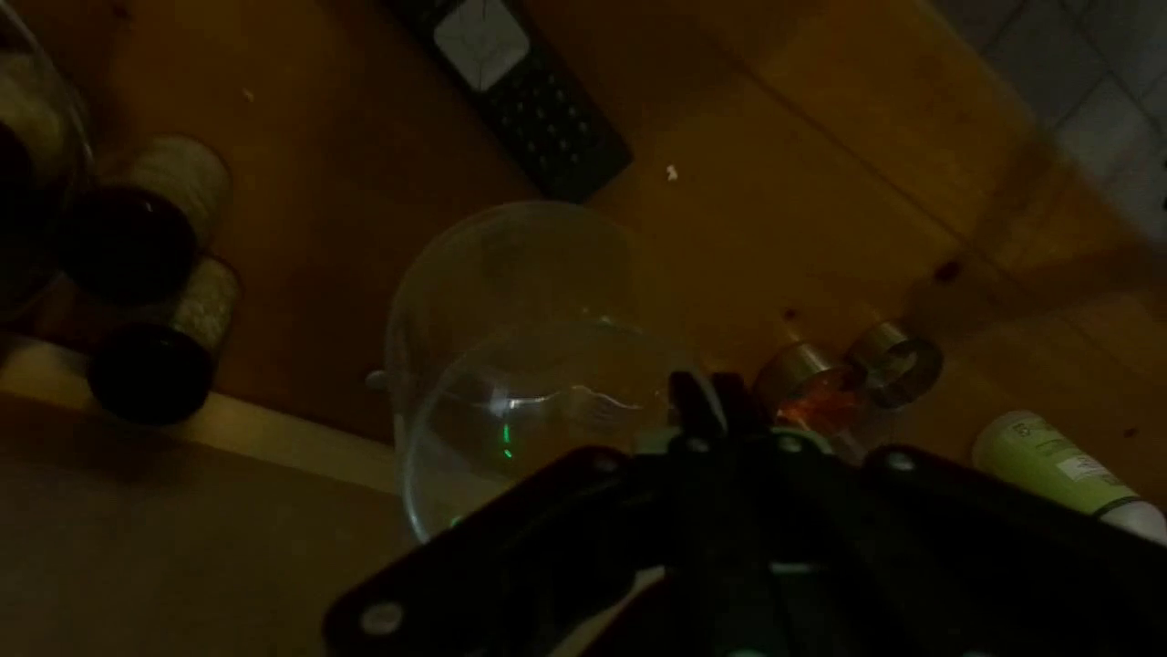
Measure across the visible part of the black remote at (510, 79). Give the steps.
Real span ≈ 4.4 cm
Edges: (476, 108), (549, 47)
Span in the image = √((549 - 476)² + (108 - 47)²) = 95 px
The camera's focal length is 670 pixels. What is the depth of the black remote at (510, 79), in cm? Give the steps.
Distance from the camera = focal length · real span / span in the image = 670 · 4.4 / 95 = 31.0 cm
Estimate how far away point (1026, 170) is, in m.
0.445
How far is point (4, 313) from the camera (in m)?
0.332
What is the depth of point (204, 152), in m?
0.318
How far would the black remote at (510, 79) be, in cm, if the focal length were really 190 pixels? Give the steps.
Distance from the camera = focal length · real span / span in the image = 190 · 4.4 / 95 = 8.8 cm
